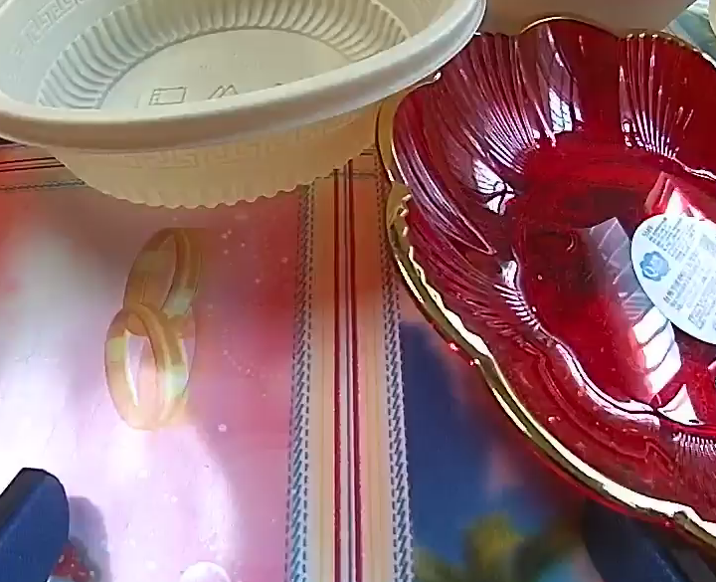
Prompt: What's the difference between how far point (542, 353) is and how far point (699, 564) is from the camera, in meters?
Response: 0.05 metres.

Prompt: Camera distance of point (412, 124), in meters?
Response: 0.14 metres.

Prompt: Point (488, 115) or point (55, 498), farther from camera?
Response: Point (488, 115).

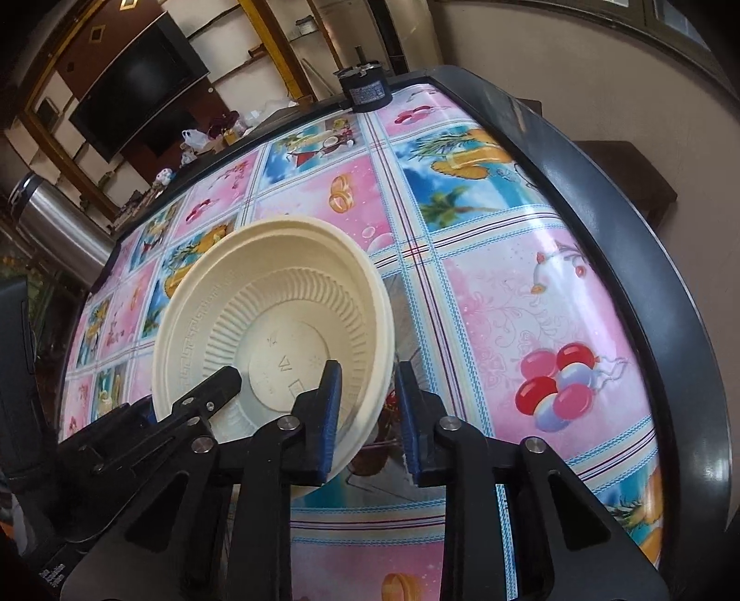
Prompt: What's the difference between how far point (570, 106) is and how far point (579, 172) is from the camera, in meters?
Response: 0.52 metres.

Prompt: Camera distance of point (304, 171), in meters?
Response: 0.27 metres.

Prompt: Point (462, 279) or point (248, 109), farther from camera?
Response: Point (248, 109).

